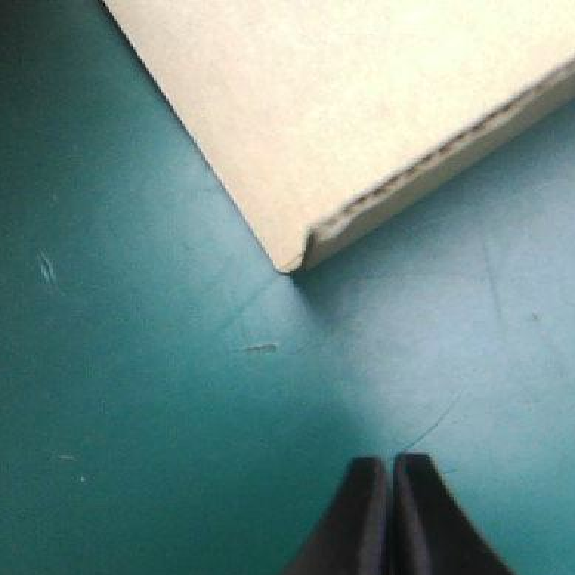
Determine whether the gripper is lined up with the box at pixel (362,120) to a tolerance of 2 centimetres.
No
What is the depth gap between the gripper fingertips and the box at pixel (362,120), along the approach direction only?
Roughly 0.081 metres
